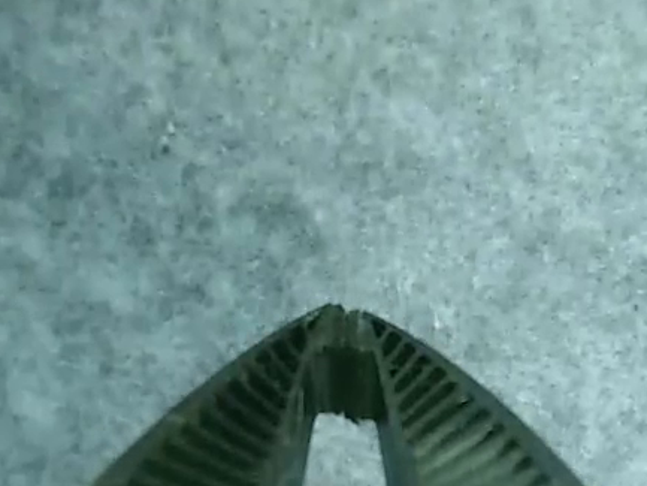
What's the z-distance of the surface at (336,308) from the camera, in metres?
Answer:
Looking through the camera, the surface at (336,308) is about 0.137 metres away.
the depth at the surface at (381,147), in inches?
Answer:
The estimated depth of the surface at (381,147) from the camera is 5.6 inches.
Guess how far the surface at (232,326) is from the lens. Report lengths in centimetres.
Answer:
Along the camera's viewing axis, the surface at (232,326) is 14.0 centimetres out.
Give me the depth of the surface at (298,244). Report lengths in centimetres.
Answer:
The camera is separated from the surface at (298,244) by 14.0 centimetres.
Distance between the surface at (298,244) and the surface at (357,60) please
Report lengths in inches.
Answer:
Going straight from the surface at (298,244) to the surface at (357,60) covers 1.6 inches.
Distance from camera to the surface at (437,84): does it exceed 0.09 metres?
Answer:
Yes.
